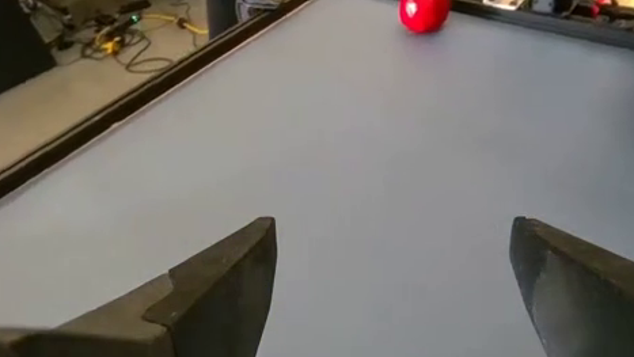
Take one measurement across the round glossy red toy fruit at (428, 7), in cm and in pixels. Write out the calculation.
Real span ≈ 6.9 cm
Opposite edges: (399, 7), (450, 7)
Span in pixels = 450 - 399 = 51 px
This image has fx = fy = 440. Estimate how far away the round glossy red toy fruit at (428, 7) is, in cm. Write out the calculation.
Depth = focal length * real span / span in pixels = 440 * 6.9 / 51 = 59.5 cm
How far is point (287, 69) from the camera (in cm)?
58.9
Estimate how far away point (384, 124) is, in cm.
49.0
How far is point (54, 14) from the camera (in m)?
2.871
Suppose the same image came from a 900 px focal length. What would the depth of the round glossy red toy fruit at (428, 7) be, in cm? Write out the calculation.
Depth = focal length * real span / span in pixels = 900 * 6.9 / 51 = 121.8 cm
